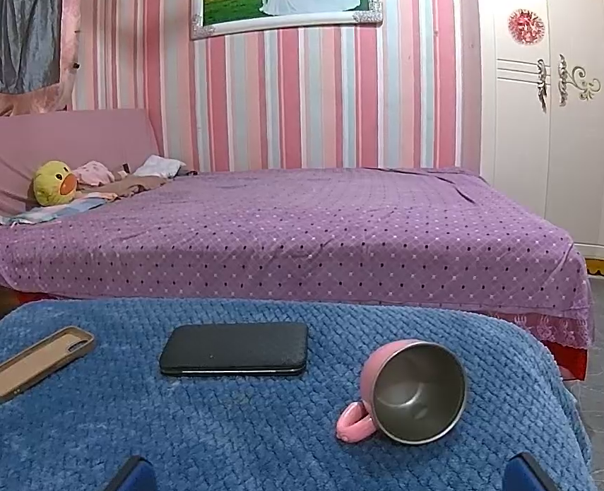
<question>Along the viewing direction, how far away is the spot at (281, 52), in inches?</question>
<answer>112.1 inches.</answer>
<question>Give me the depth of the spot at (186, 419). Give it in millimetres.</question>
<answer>354 millimetres.</answer>
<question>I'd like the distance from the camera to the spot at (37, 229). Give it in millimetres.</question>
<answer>1423 millimetres.</answer>
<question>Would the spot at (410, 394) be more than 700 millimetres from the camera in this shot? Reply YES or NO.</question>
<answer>NO.</answer>
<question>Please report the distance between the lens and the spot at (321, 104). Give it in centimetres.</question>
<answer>289.9 centimetres.</answer>
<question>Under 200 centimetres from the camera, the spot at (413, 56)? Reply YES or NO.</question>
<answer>NO.</answer>
